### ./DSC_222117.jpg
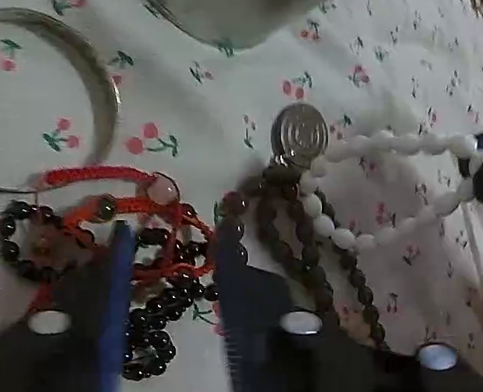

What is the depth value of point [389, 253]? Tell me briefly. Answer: The estimated depth of point [389, 253] from the camera is 235 mm.
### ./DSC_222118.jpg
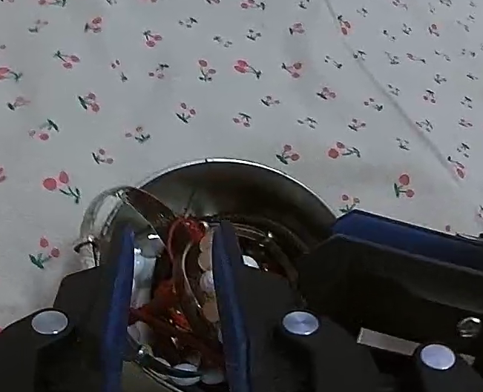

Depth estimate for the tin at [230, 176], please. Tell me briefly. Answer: Relative to the camera, the tin at [230, 176] sits at a depth of 181 mm.
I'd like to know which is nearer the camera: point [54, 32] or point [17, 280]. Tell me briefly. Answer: In the comparison between point [54, 32] and point [17, 280], the closer to the camera is point [17, 280].
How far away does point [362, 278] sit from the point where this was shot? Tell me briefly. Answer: From the lens, point [362, 278] is about 95 mm away.
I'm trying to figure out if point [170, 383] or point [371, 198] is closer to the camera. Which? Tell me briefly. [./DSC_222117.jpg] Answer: For point [170, 383] versus point [371, 198], closer to the camera is point [170, 383].
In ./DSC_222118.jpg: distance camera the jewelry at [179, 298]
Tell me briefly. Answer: The jewelry at [179, 298] is at a depth of 146 mm.
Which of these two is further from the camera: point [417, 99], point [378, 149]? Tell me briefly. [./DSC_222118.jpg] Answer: Seen from the camera, of point [417, 99] and point [378, 149] the further one is point [417, 99].
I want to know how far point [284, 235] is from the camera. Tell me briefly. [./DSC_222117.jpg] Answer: The distance between the lens and point [284, 235] is 190 mm.
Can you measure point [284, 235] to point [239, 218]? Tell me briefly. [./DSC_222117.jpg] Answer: The 3D distance between point [284, 235] and point [239, 218] comes to 24 mm.
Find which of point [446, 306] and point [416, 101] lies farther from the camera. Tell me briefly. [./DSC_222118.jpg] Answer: Given point [446, 306] and point [416, 101], the farther one from the lens is point [416, 101].
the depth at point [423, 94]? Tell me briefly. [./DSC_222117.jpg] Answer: Point [423, 94] appears at a camera distance of 285 mm.
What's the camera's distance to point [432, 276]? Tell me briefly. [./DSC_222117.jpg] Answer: Looking through the camera, point [432, 276] is about 255 mm away.
